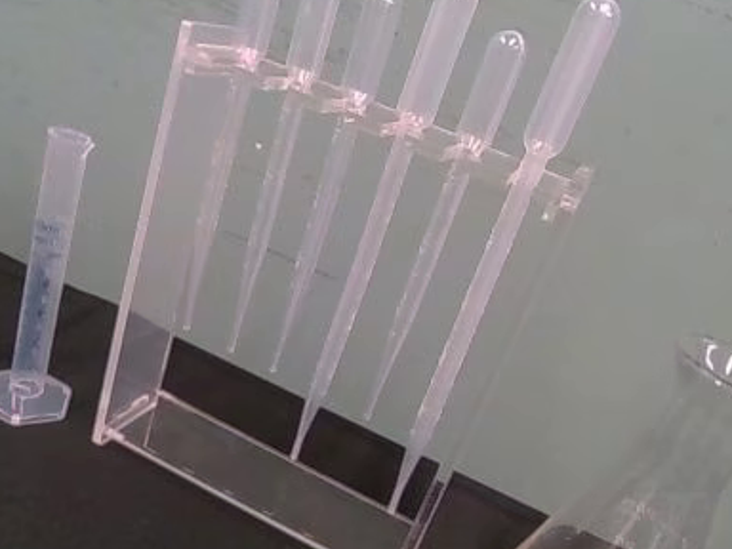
Range to the conical flask, in inches? Leave out the unit.
Answer: 10.2
Camera-to-spot at pixel (630, 502) range, in inches? Leave out the unit.
Answer: 10.3
